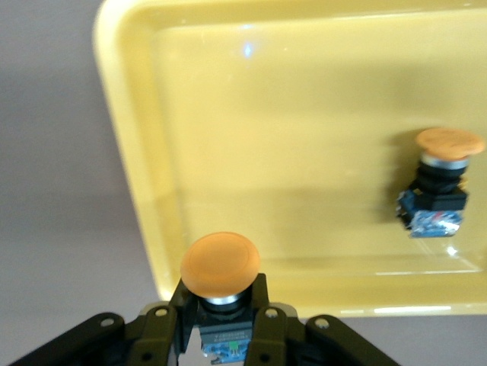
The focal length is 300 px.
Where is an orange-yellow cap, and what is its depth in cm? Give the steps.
Location: (221, 264)
Opposite edges: (180, 267), (260, 262)
Size in the image = √((260 - 180)² + (267 - 262)²) = 80 px
Physical size ≈ 3.9 cm
Depth = focal length · physical size / size in the image = 300 · 3.9 / 80 = 14.6 cm
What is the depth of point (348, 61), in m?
0.20
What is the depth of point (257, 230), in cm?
26.0
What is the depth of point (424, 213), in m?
0.21
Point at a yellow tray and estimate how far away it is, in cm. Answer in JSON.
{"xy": [269, 117], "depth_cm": 21.5}
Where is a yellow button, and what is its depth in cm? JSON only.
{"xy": [447, 144], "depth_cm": 19.3}
